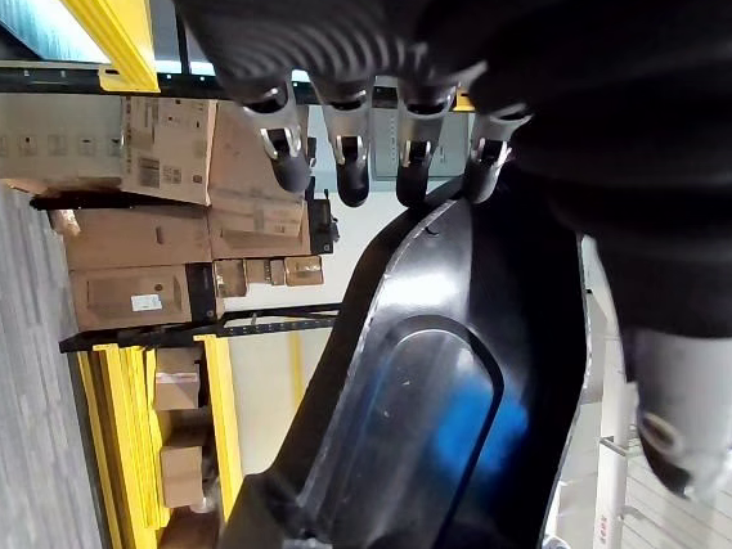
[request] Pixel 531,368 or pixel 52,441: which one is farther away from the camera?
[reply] pixel 52,441
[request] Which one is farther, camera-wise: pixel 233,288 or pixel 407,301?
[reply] pixel 233,288
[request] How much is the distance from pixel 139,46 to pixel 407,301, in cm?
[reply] 56.6
